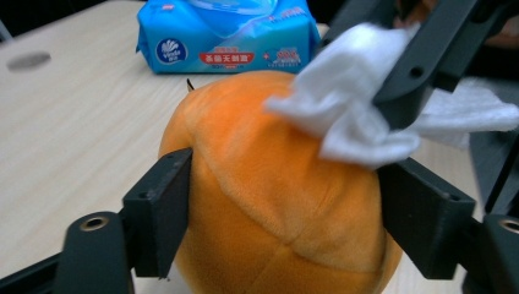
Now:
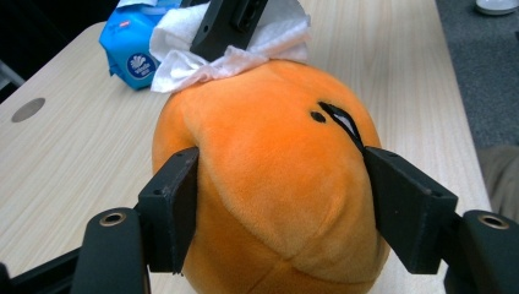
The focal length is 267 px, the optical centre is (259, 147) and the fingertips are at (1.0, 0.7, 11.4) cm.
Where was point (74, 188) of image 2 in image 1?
[69, 153]
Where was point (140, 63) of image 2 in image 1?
[171, 48]
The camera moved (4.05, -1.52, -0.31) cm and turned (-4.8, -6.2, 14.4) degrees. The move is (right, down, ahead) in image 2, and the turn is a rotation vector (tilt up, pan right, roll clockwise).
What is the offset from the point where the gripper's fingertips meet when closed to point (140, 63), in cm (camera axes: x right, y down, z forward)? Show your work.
In image 1: (171, 48)
Lens distortion: small
Corrected for the turn = (171, 48) rotated by (4.8, 6.2, -14.4) degrees = (175, 48)
Shift in x = 175 − 140 = 35 px
Pixels from centre = 175 − 259 = -84 px
Depth = (focal length × move right − pixels from centre × move ahead) / shift = (267 × 4.05 − (-84) × (-0.31)) / 35 = (1081.35 − 26.04) / 35 = 1055.31 / 35 = 30.2 cm
Right of the camera = (x − centre x) × depth / focal length = (140 − 259) × 30.2 / 267 = -13.5 cm
Down from the camera = (y − centre y) × depth / focal length = (63 − 147) × 30.2 / 267 = -9.5 cm
Offset = (right, down, depth) − fingertips = (-13.5, -9.5, 30.2) − (1.0, 0.7, 11.4) = (-14.5, -10.2, 18.8) cm
Between the fingers? no
